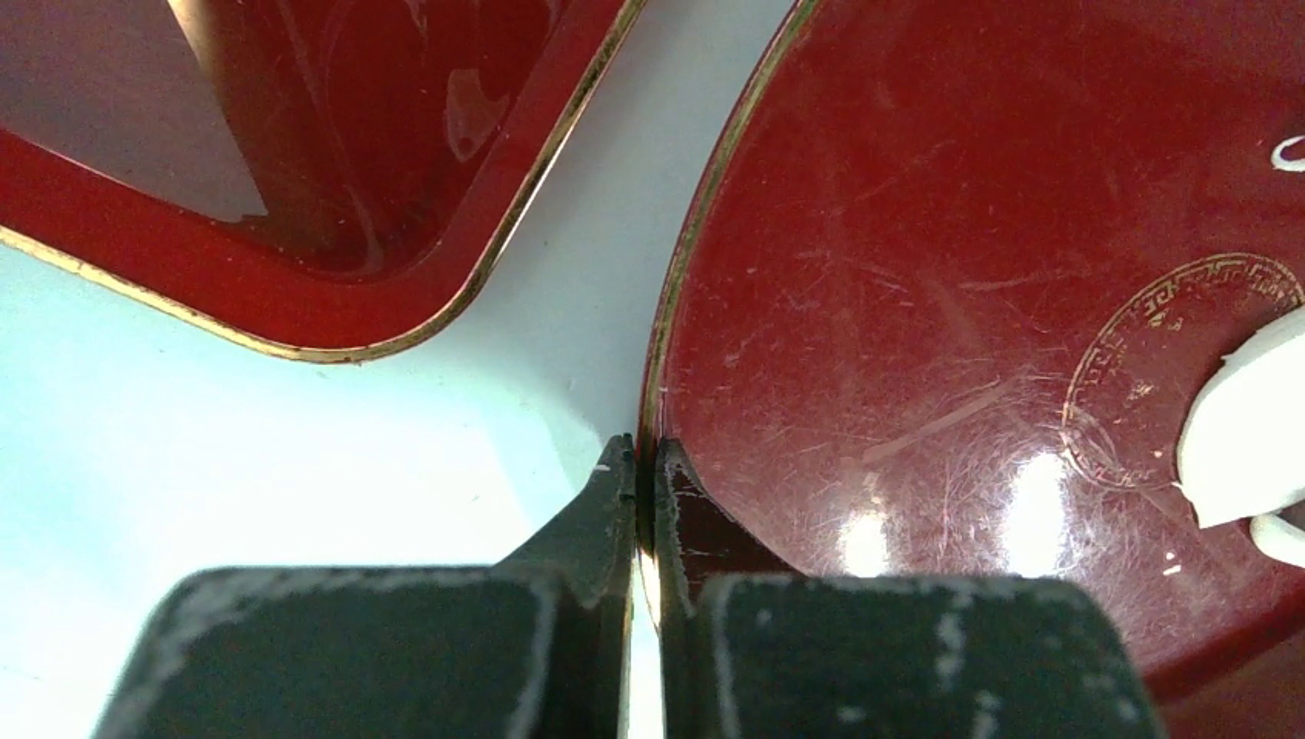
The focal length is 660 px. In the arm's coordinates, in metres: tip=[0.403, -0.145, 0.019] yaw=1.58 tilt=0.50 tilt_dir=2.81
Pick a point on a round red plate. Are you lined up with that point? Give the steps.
Round red plate: pixel (994, 242)
Spot straight below the gripper: (650, 455)
Error right in the picture ≈ 0.075 m
Error up in the picture ≈ 0.044 m
Picture right, in the arm's axes = (cos(yaw), sin(yaw)) = (cos(1.58), sin(1.58)) = (-0.009, 1.000)
Picture up, in the arm's axes = (-sin(yaw), cos(yaw)) = (-1.000, -0.009)
Move = error right · picture right + error up · picture up = 0.075 · (-0.009, 1.000) + 0.044 · (-1.000, -0.009) = (-0.045, 0.075) m
New position = tip + move = (0.403, -0.145) + (-0.045, 0.075) = (0.358, -0.070) m
Length of the move = √((-0.045)² + 0.075²) = 0.087 m
Lined up (within 0.02 m)? 0.087 ≥ 0.02, so no
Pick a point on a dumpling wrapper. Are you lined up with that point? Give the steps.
Dumpling wrapper: pixel (1244, 434)
Spot straight below the gripper: (650, 455)
Error right in the picture ≈ 0.167 m
Error up in the picture ≈ -0.014 m (measured parallel to the ground, though from here the point appears above the landing spot)
Picture right, in the arm's axes = (cos(yaw), sin(yaw)) = (cos(1.58), sin(1.58)) = (-0.009, 1.000)
Picture up, in the arm's axes = (-sin(yaw), cos(yaw)) = (-1.000, -0.009)
Move = error right · picture right + error up · picture up = 0.167 · (-0.009, 1.000) + (-0.014) · (-1.000, -0.009) = (0.012, 0.167) m
New position = tip + move = (0.403, -0.145) + (0.012, 0.167) = (0.415, 0.022) m
Length of the move = √(0.012² + 0.167²) = 0.167 m
Lined up (within 0.02 m)? 0.167 ≥ 0.02, so no
